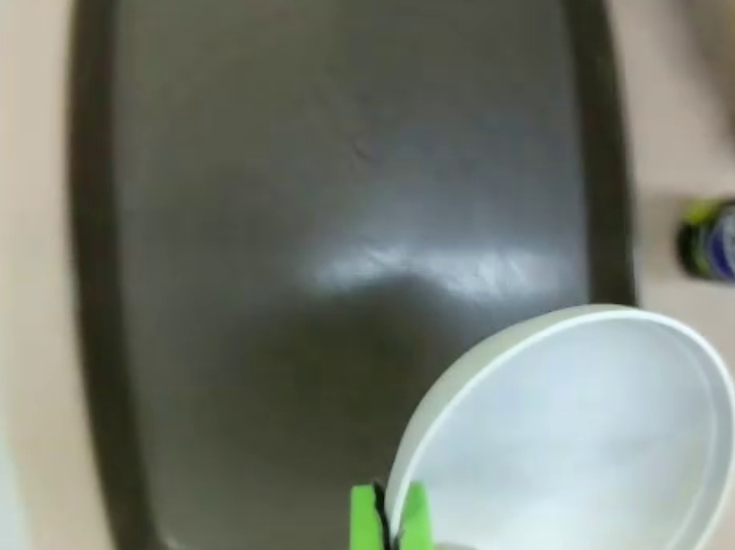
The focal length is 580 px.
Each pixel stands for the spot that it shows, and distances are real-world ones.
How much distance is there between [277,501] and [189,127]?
200 mm

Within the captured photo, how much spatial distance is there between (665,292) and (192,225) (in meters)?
0.268

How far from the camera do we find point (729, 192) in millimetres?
316

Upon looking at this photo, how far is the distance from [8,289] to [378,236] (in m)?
0.196

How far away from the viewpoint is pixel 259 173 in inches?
11.06

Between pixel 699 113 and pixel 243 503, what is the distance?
14.07 inches

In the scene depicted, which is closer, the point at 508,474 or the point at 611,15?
the point at 508,474

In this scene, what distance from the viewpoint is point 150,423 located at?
0.275 m

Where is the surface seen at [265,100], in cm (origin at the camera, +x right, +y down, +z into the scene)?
(-5.1, -8.9, 28.0)

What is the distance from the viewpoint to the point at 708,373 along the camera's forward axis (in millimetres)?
148

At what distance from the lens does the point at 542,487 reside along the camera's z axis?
0.157 meters

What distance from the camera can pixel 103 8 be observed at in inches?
10.08

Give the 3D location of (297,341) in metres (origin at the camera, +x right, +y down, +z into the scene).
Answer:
(-0.035, 0.034, 0.287)

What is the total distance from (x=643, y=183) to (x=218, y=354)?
25.6cm

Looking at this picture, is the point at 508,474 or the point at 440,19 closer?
the point at 508,474

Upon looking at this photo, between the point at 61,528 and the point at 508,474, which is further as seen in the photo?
the point at 61,528

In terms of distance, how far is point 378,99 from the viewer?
0.947ft

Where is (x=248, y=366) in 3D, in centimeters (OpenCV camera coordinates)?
(-6.0, 4.6, 28.4)

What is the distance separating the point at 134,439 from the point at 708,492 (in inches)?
10.25

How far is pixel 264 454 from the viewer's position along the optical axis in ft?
0.939

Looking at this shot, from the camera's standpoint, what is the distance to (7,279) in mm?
258
